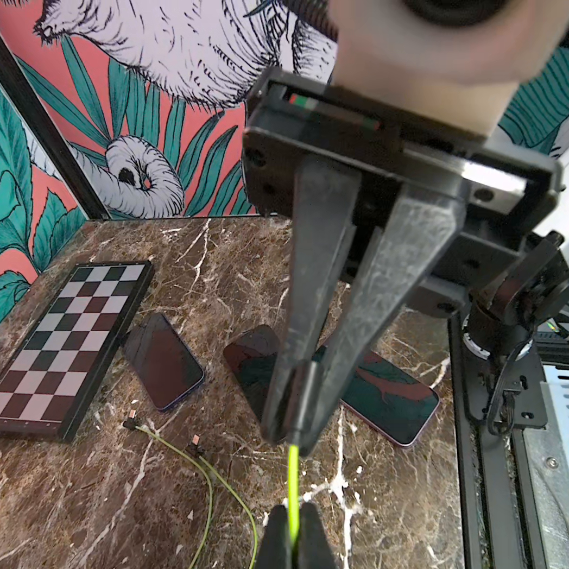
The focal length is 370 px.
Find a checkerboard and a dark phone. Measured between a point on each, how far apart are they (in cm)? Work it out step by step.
Checkerboard: pixel (37, 401), depth ≈ 46.1 cm
Dark phone: pixel (170, 374), depth ≈ 47.7 cm
Gap in the image plane ≈ 16.6 cm
Depth gap = 47.7 - 46.1 = 1.6 cm
Distance = √(gap in the image plane² + depth gap²) = √(16.6² + 1.6²) = 16.7 cm
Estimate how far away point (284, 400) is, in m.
0.105
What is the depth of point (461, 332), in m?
0.436
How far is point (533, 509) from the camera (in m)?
0.320
